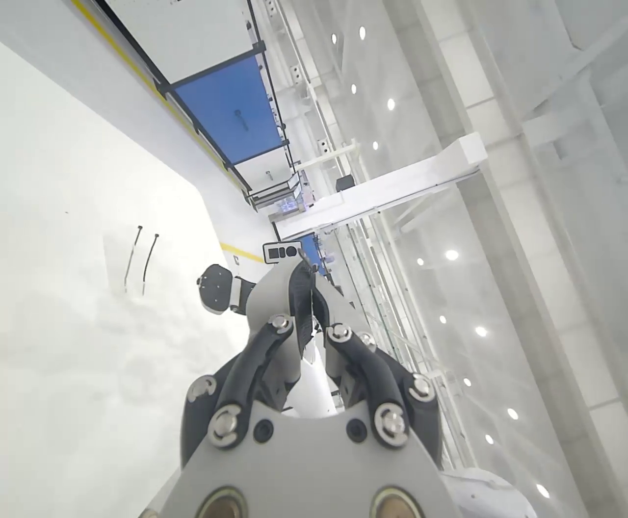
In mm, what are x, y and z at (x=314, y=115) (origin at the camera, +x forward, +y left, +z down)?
(4269, -181, -2872)

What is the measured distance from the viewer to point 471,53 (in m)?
2.602

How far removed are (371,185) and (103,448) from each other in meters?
3.421

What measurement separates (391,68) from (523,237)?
3.063 metres

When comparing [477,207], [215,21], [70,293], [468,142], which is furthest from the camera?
[477,207]

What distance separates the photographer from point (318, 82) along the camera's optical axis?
4.504 metres

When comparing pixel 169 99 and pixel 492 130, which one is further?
pixel 492 130

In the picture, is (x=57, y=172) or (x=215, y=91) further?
(x=215, y=91)

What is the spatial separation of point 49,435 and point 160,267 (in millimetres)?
257

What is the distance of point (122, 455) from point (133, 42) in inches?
83.86

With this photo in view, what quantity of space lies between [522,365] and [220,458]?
443.2 cm

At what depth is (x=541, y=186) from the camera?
7.859 ft

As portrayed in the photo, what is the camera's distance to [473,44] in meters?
2.595

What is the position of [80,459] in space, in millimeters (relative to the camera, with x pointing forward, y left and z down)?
(211, 217, 190)

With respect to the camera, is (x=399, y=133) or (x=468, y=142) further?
(x=399, y=133)

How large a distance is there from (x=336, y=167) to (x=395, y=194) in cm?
178.5

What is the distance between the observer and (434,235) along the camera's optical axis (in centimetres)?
372.7

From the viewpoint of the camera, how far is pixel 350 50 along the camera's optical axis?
154.67 inches

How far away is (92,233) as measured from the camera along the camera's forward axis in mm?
298

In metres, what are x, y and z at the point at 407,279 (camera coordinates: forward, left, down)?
(4.730, -2.210, 0.368)

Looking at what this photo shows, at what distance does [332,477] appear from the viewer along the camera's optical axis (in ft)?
0.161

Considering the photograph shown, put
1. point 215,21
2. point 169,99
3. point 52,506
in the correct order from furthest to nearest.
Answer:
point 169,99, point 215,21, point 52,506

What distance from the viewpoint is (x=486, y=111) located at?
2.564m
